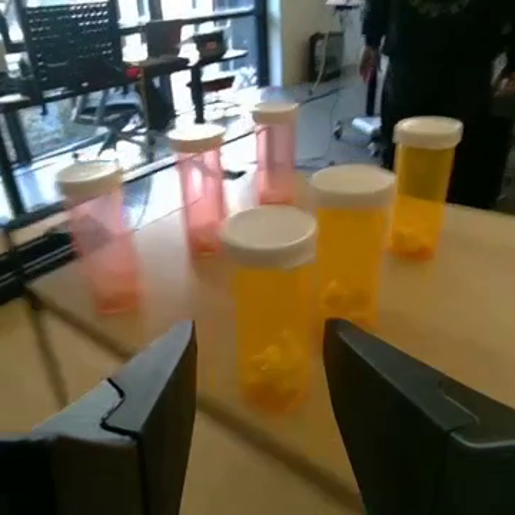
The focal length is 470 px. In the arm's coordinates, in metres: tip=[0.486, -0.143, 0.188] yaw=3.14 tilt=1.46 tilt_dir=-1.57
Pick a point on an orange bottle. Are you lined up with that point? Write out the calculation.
Orange bottle: pixel (272, 306)
Going straight down, the gripper lands at: (276, 469)
Offset right in the image ≈ 0.002 m
Offset up in the image ≈ 0.023 m
Image right, in the arm's axes = (cos(yaw), sin(yaw)) = (cos(3.14), sin(3.14)) = (-1.000, 0.002)
Image up, in the arm's axes = (-sin(yaw), cos(yaw)) = (-0.002, -1.000)
Move = offset right × image right + offset up × image up = 0.002 × (-1.000, 0.002) + 0.023 × (-0.002, -1.000) = (-0.002, -0.023) m
Goal = tip + move = (0.486, -0.143) + (-0.002, -0.023) = (0.484, -0.166) m
Length of the move = √((-0.002)² + (-0.023)²) = 0.023 m
Lined up (within 0.02 m)? 0.023 ≥ 0.02, so no
